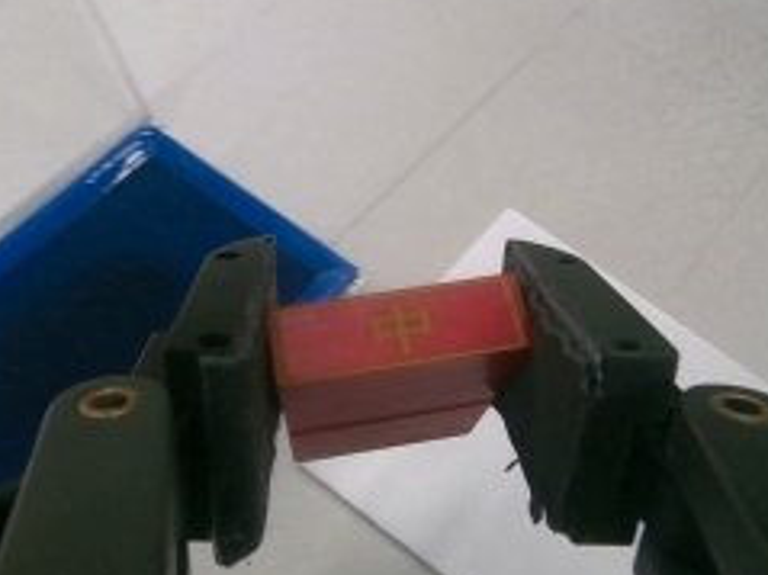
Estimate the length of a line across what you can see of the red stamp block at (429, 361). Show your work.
Real size ≈ 3.5 cm
Edges: (277, 387), (527, 345)
Size in pixels = √((527 − 277)² + (387 − 345)²) = 254 px
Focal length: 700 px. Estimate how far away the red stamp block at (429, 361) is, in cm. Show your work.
Distance from the camera = focal length × real size ÷ size in pixels = 700 × 3.5 ÷ 254 = 9.6 cm
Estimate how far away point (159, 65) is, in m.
0.246
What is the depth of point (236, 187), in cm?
20.6
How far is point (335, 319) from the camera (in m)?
0.097
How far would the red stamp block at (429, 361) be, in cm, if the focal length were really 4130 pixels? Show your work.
Distance from the camera = focal length × real size ÷ size in pixels = 4130 × 3.5 ÷ 254 = 56.9 cm
